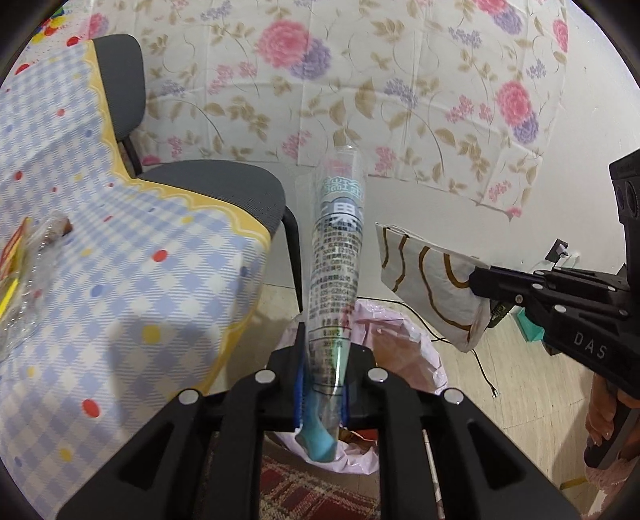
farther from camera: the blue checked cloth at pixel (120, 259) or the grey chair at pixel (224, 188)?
The grey chair is more distant.

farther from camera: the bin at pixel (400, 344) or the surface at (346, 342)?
The bin at pixel (400, 344) is more distant.

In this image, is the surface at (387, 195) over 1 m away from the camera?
No.

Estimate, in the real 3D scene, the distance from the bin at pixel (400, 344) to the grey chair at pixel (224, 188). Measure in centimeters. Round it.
It's about 38 cm.

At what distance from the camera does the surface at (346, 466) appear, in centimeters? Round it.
Close to 23 cm.

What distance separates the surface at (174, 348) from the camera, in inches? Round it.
Close to 6 in.

